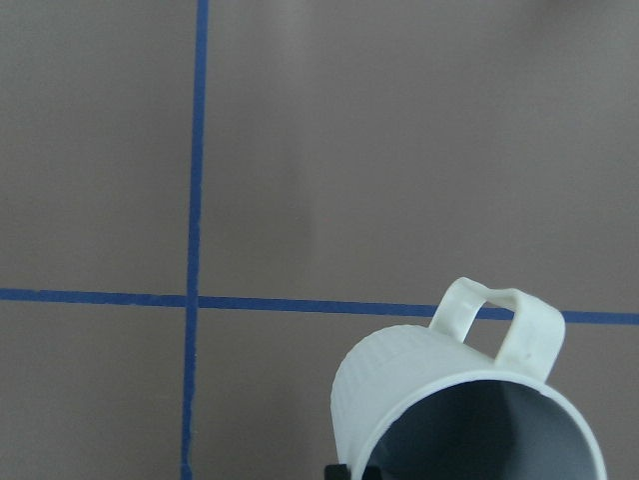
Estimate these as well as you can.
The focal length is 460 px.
1. Distance from the surface at [356, 21] to the surface at [17, 197]? A rough figure will do.
Approximately 334mm.
2. Give me the range from the camera to the surface at [127, 425]. A rough figure will do.
Approximately 394mm.
3. Compute the depth of the surface at [356, 21] in camera coordinates. A rough figure will do.
Approximately 409mm.
4. how far away is the surface at [209, 268] from the camera in this shot
A rough figure will do.
Approximately 400mm.
5. How far is the surface at [154, 258] away from the surface at [562, 203]? A rough figure will do.
Approximately 357mm.
